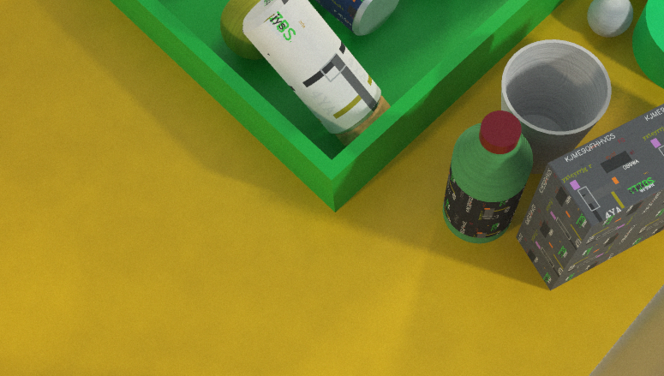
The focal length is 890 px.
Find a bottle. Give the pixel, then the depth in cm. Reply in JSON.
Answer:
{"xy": [487, 178], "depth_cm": 68.3}

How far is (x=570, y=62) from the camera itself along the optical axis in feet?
2.51

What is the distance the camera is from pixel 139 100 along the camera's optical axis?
87.1 cm

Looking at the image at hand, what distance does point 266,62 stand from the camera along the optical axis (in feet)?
2.88

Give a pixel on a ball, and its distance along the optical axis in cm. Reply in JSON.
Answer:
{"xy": [610, 14], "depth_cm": 83.9}

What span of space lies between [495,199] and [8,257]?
17.40 inches

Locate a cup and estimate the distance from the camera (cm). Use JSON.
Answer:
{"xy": [554, 96], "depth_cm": 80.9}

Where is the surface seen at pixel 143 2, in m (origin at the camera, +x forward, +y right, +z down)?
(0.825, -0.174, -0.171)

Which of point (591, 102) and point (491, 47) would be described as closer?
point (591, 102)

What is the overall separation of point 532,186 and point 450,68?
0.445ft

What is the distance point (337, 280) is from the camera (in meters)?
0.79

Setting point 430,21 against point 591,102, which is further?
point 430,21

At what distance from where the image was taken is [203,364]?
76.7 centimetres

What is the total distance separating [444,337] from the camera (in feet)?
2.51

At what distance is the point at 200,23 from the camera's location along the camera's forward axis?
2.948 feet

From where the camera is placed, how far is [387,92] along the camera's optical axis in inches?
33.78

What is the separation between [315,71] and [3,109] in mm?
326

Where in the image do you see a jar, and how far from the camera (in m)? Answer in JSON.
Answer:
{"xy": [314, 62], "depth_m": 0.762}

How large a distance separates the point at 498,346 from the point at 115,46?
0.47 m

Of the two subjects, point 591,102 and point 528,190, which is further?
point 528,190

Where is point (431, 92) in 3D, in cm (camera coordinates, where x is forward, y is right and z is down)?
(78.3, 8.7, -8.4)
